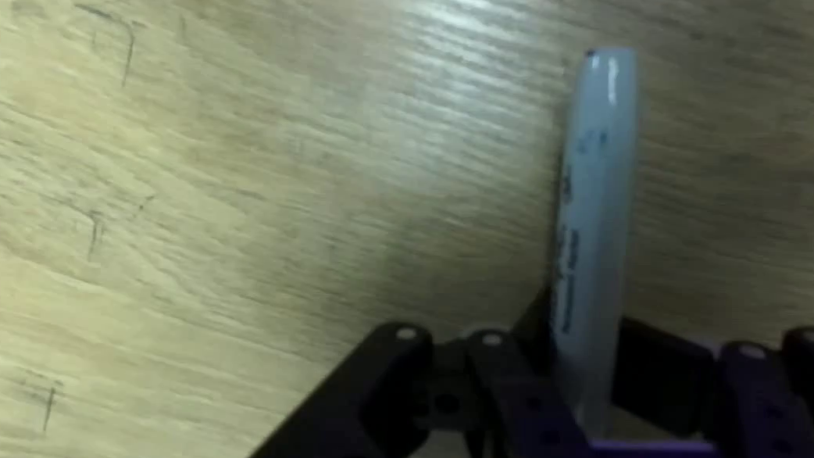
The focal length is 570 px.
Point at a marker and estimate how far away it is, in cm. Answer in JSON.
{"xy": [598, 191], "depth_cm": 12.9}
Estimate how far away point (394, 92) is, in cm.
16.8
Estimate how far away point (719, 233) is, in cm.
16.7
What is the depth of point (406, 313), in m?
0.178
